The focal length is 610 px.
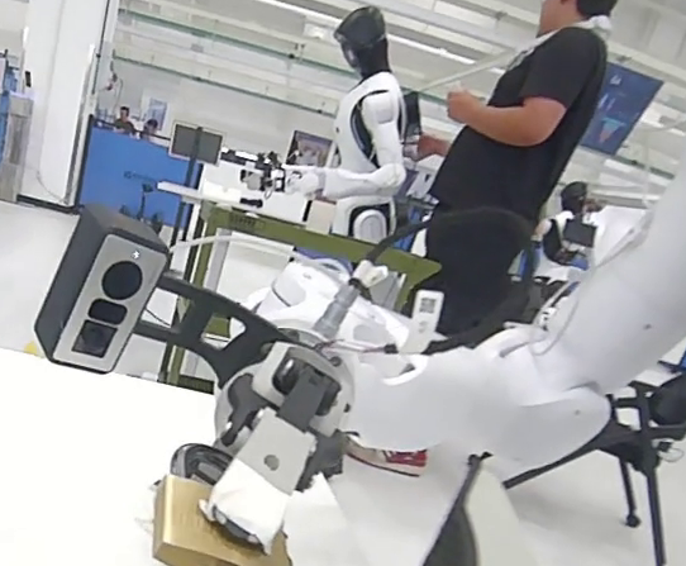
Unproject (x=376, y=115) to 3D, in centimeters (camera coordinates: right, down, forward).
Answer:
(11.0, -62.6, 265.5)

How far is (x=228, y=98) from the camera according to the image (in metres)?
5.828

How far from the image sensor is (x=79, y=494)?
0.444 metres

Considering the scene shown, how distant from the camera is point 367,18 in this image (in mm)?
2702

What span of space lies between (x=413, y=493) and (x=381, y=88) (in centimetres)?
157.7

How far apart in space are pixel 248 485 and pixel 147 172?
18.910 feet

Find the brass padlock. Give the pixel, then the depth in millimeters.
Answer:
[217,543], 161 millimeters

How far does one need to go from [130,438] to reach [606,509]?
9.175 ft

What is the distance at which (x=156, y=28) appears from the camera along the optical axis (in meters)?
5.621

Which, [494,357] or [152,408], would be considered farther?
[152,408]

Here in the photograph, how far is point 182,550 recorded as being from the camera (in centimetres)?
15.2

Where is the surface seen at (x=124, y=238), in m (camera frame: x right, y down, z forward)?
(-0.086, -0.020, 0.242)

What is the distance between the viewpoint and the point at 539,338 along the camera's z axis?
0.610 m

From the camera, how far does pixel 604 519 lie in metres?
2.724

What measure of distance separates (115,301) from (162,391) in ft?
1.688

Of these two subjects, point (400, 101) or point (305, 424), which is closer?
point (305, 424)

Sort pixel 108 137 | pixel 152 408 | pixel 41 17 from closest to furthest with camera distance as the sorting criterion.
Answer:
pixel 152 408 → pixel 41 17 → pixel 108 137

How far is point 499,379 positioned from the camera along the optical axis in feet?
1.871
